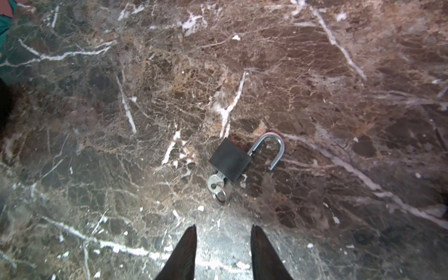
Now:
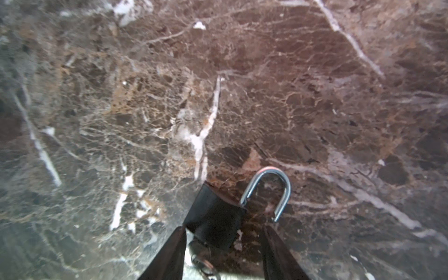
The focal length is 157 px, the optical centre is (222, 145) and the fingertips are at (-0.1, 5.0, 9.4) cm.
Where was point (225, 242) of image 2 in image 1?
[234, 176]
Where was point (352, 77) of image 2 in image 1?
[341, 77]
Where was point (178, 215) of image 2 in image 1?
[206, 159]
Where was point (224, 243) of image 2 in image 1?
[234, 177]
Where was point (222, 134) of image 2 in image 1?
[242, 110]
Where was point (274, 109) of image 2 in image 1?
[280, 96]
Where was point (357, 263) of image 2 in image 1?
[327, 208]
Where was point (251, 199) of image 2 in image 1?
[256, 155]
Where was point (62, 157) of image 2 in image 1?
[139, 115]
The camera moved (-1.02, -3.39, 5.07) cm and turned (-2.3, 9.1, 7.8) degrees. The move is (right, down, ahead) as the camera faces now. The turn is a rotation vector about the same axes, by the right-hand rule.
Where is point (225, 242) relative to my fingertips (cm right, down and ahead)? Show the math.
In image 1: (234, 176)
Lens distortion: small
Without the rotation = (234, 176) rotated by (2.3, -9.1, -7.8) degrees = (213, 169)
Parallax in y = 169 - 242 = -73 px
Pixels from centre = 169 - 145 = 24 px
Depth = (focal length × move down - pixels from centre × move ahead) / parallax = (157 × (-3.39) - 24 × 5.07) / (-73) = (-532.23 - 121.68) / (-73) = -653.91 / (-73) = 9.0 cm
Right of the camera ≈ 0.2 cm
Down from the camera ≈ 5.2 cm
Offset = (right, down, depth) - fingertips = (0.2, 5.2, 9.0) - (-0.1, 5.0, 9.4) = (0.3, 0.2, -0.4) cm
Between the fingers? yes
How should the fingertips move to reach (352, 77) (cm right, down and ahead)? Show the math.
In image 1: (341, 77)
Lens distortion: small
Without the rotation = (341, 77) rotated by (2.3, -9.1, -7.8) degrees = (298, 63)
Parallax in x = 298 - 352 = -54 px
Pixels from centre = 298 - 222 = 76 px
Depth = (focal length × move right - pixels from centre × move ahead) / parallax = (157 × (-1.02) - 76 × 5.07) / (-54) = (-160.14 - 385.32) / (-54) = -545.46 / (-54) = 10.1 cm
Right of the camera ≈ 8.4 cm
Down from the camera ≈ -4.1 cm
Offset = (right, down, depth) - fingertips = (8.4, -4.1, 10.1) - (-0.1, 5.0, 9.4) = (8.5, -9.1, 0.7) cm
Between the fingers? no
